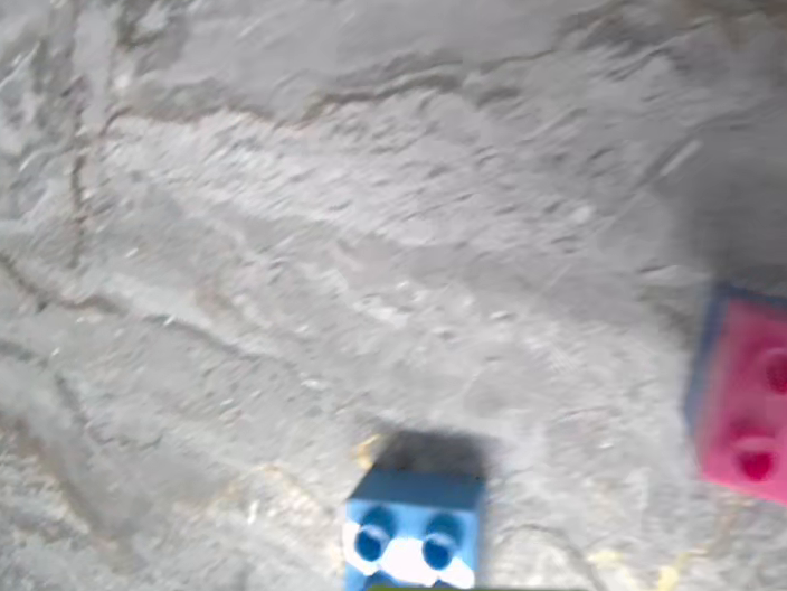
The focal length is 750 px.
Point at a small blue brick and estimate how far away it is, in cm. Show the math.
Pixel: (407, 513)
Opposite edges: (346, 563), (476, 575)
Span in pixels = √((476 − 346)² + (575 − 563)²) = 131 px
Real span ≈ 3.1 cm
Distance from the camera = focal length × real span / span in pixels = 750 × 3.1 / 131 = 17.7 cm
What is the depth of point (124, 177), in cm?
19.5
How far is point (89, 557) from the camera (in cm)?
21.0
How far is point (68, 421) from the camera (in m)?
0.20
